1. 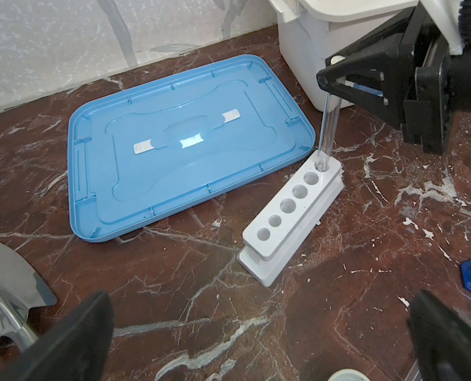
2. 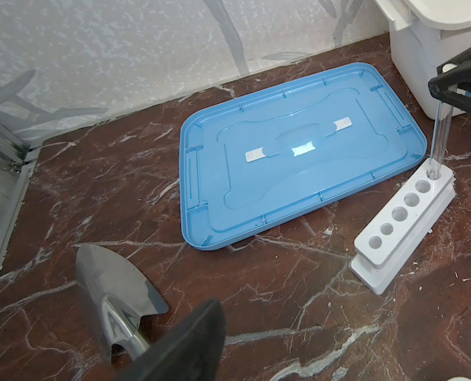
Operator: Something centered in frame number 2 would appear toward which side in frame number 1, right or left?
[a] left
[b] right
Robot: [a]
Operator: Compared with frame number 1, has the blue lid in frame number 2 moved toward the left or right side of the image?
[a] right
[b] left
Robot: [a]
